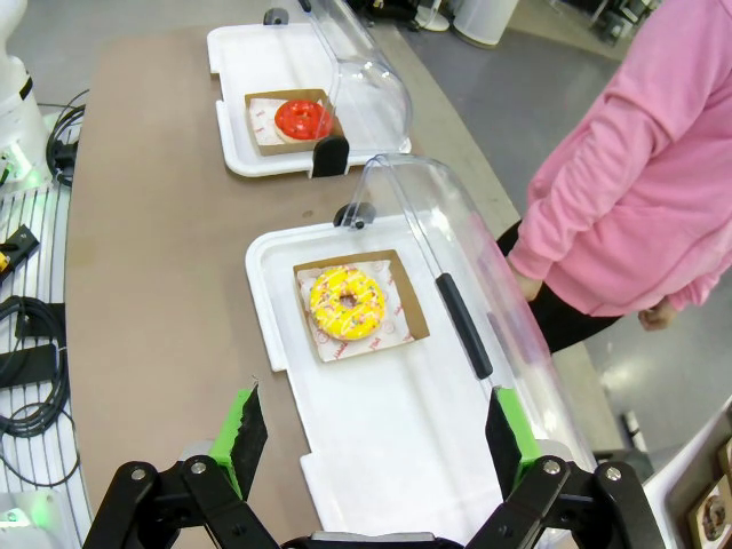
object width the yellow donut located at (x=347, y=300): 90 mm
farther from lens, the yellow donut located at (x=347, y=300) or the red-glazed donut located at (x=299, y=117): The red-glazed donut
